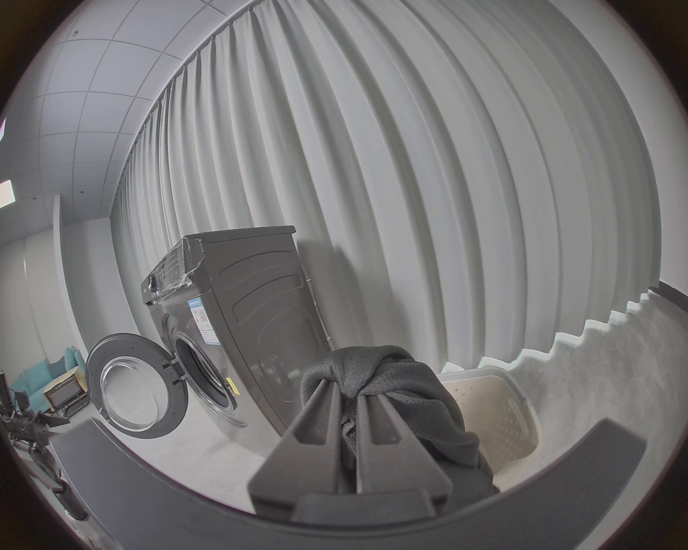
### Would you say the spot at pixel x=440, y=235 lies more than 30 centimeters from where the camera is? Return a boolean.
True

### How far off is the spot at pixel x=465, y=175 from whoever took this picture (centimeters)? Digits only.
58.5

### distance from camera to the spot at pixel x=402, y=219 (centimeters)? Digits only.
66.8

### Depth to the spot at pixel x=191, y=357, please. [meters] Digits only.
0.572

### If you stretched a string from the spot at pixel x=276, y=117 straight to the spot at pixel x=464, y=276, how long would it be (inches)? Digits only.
42.9

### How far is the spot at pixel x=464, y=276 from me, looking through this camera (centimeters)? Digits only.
63.5

